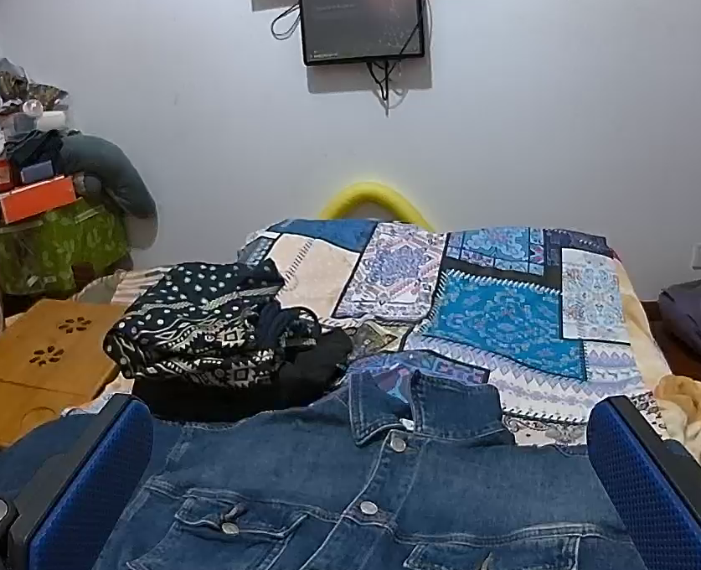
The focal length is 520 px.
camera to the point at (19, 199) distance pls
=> Close to 1.456 meters.
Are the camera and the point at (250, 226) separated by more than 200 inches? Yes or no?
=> no
